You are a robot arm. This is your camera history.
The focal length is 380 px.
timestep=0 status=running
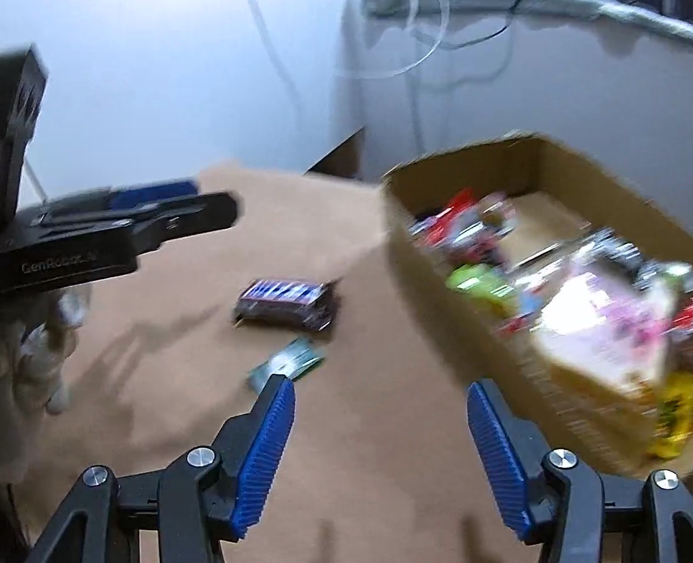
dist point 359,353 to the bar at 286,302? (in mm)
approx. 59 mm
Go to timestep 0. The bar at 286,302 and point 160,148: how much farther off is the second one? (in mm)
approx. 165 mm
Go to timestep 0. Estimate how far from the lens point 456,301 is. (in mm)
approx. 191 mm
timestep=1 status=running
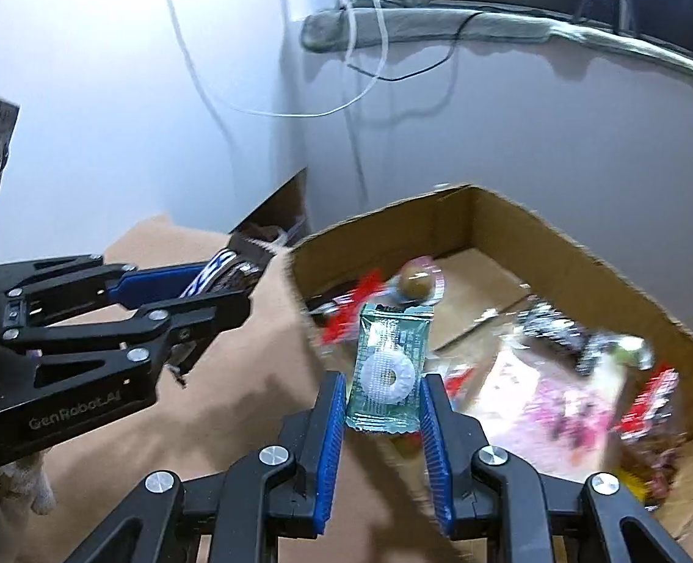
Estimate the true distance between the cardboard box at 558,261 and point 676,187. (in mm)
approx. 462 mm
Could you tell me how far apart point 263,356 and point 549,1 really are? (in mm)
approx. 1352 mm
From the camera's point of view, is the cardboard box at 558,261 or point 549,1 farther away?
point 549,1
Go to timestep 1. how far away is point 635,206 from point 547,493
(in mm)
approx. 639 mm
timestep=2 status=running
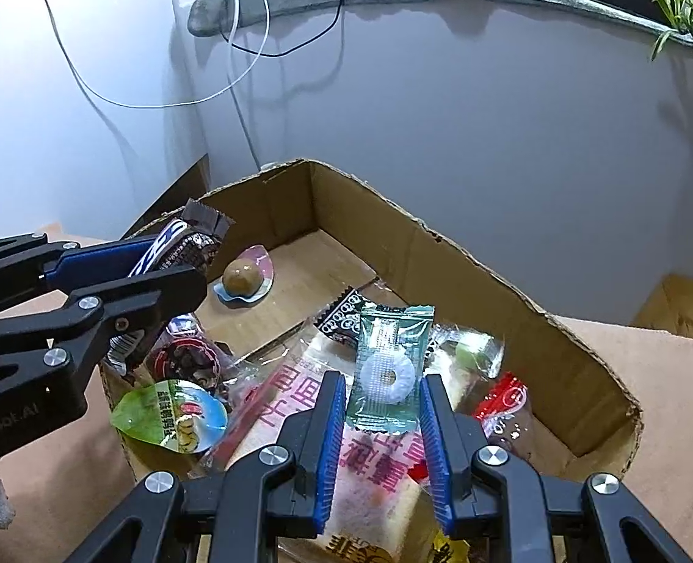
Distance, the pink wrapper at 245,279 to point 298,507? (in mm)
approx. 184 mm
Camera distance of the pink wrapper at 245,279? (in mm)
approx. 237 mm
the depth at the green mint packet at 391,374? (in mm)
approx. 121 mm
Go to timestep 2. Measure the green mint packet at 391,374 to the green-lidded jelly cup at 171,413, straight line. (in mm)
approx. 92 mm
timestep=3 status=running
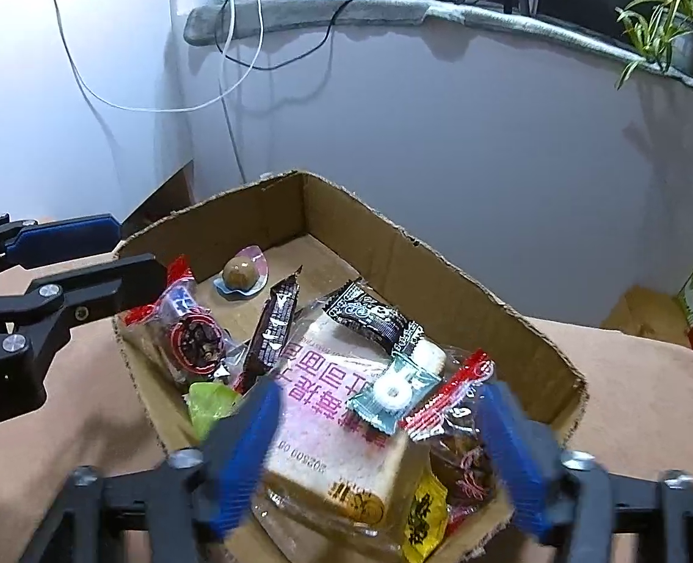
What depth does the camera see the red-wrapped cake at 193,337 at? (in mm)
approx. 192 mm
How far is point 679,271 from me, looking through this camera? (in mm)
approx. 562 mm
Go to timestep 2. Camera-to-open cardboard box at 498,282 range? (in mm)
approx. 163 mm
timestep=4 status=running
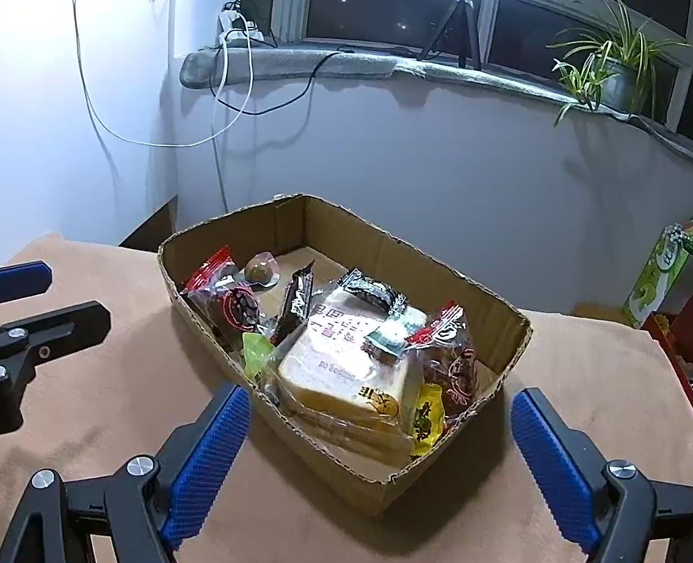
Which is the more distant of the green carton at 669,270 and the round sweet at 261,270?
the green carton
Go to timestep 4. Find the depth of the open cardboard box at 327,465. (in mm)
approx. 168 mm
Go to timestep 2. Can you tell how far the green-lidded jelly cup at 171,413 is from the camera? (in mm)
approx. 137 mm
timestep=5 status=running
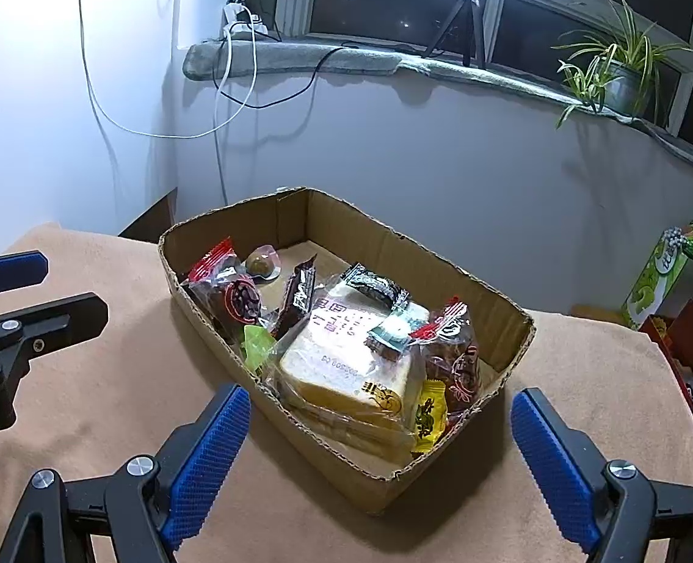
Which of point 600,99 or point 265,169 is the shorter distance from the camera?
point 600,99
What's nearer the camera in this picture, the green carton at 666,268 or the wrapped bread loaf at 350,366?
the wrapped bread loaf
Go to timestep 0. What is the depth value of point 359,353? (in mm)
approx. 235 mm
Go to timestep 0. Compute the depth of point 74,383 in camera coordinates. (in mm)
approx. 249 mm
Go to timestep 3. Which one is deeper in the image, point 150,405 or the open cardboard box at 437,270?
the open cardboard box at 437,270
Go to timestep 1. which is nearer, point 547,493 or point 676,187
point 547,493
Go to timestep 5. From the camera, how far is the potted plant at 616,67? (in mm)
approx. 450 mm
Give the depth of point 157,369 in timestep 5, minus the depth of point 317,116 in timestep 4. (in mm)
-400 mm
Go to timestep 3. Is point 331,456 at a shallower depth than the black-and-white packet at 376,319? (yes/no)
yes
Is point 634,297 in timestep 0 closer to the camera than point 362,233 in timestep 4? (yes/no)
yes
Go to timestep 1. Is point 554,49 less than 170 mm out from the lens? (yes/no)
no
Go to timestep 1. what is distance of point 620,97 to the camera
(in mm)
approx. 403 mm
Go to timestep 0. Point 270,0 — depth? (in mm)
approx. 454 mm
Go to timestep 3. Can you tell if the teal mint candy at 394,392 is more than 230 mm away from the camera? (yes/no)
no
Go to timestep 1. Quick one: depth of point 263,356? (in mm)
approx. 259 mm
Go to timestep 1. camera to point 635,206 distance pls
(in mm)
approx. 490 mm
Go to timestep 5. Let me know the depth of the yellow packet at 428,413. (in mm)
approx. 209 mm
